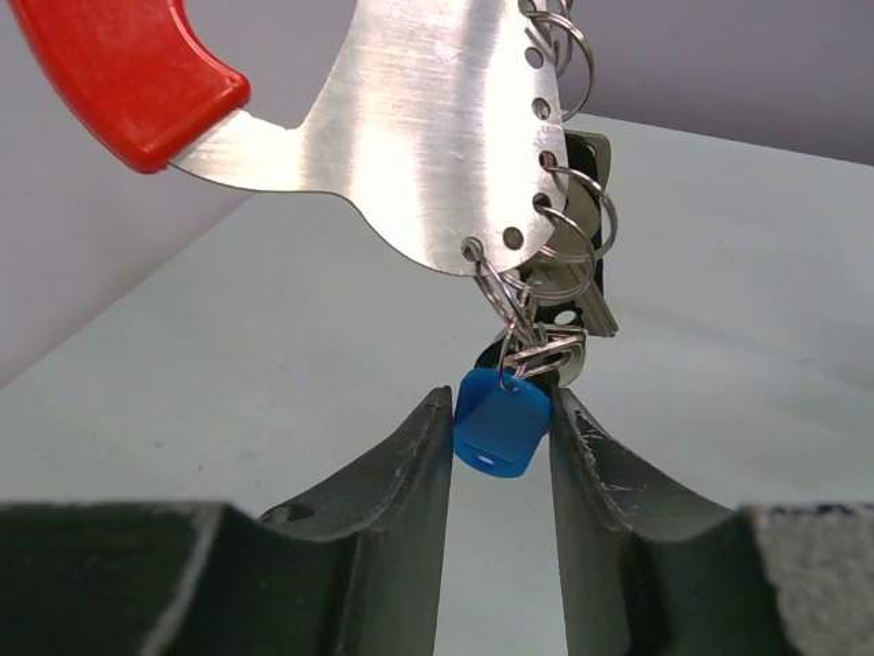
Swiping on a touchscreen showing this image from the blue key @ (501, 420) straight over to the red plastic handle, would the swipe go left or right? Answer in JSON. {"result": "left"}
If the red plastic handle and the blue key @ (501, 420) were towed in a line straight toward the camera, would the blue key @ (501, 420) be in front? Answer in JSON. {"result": "no"}
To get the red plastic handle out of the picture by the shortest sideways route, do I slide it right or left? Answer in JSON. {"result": "left"}
